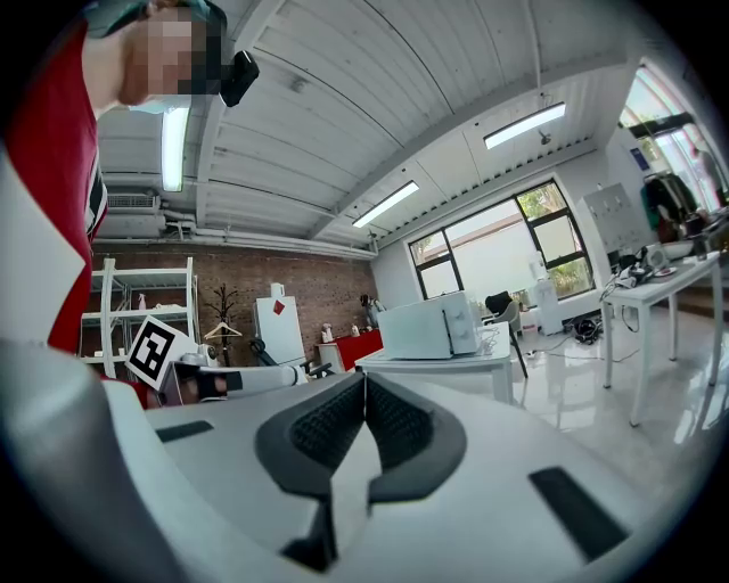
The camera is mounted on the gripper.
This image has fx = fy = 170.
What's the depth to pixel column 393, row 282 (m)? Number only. 4.23
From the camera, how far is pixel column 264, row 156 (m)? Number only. 1.44
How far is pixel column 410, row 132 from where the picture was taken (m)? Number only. 1.54
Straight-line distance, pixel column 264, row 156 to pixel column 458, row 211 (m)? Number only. 3.43
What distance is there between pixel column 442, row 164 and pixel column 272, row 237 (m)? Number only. 2.83
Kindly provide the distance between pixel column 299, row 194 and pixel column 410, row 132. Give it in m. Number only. 1.66
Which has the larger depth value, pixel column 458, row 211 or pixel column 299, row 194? pixel column 458, row 211
